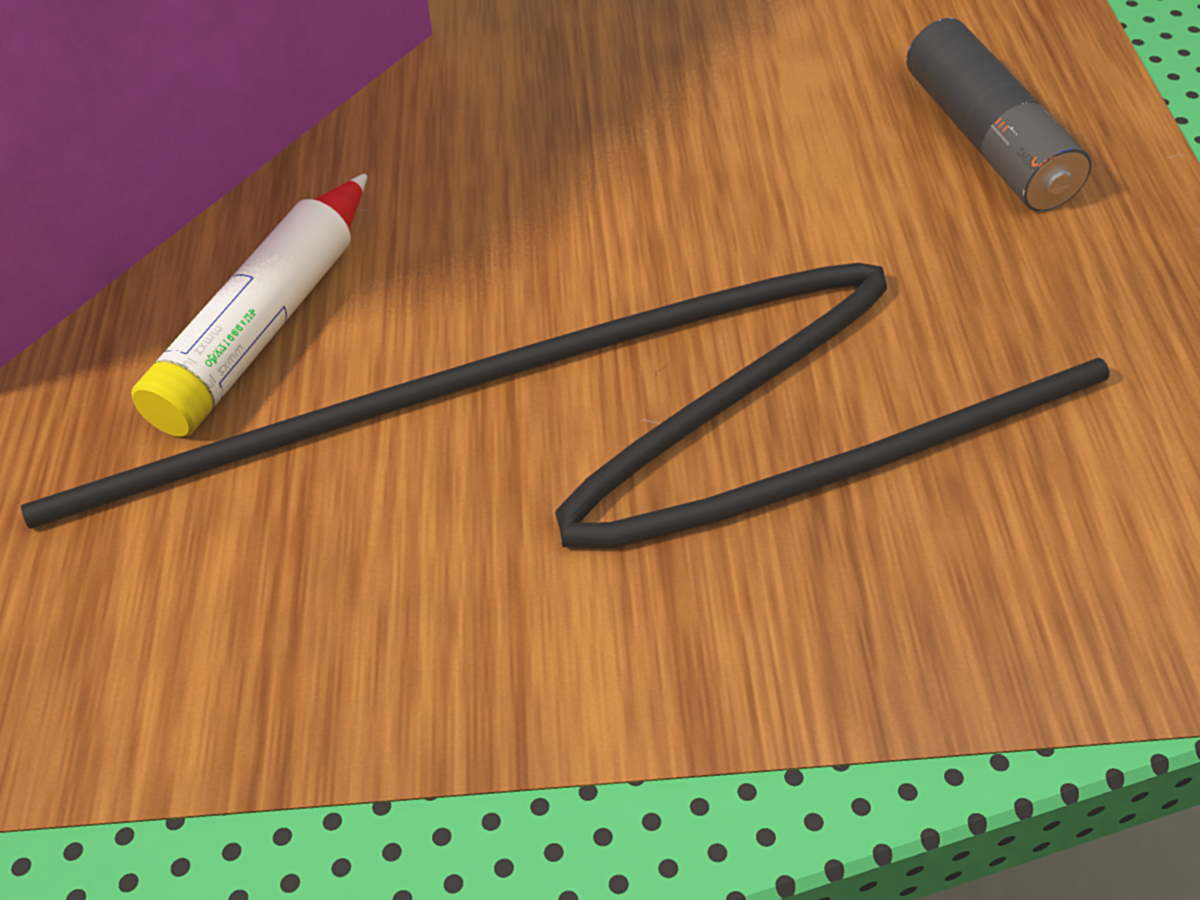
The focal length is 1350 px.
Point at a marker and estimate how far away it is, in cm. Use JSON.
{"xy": [247, 312], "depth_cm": 34.6}
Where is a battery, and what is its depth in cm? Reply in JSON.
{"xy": [998, 115], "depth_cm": 38.2}
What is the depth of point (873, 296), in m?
0.36
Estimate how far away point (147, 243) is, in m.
0.39
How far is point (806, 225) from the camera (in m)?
0.38
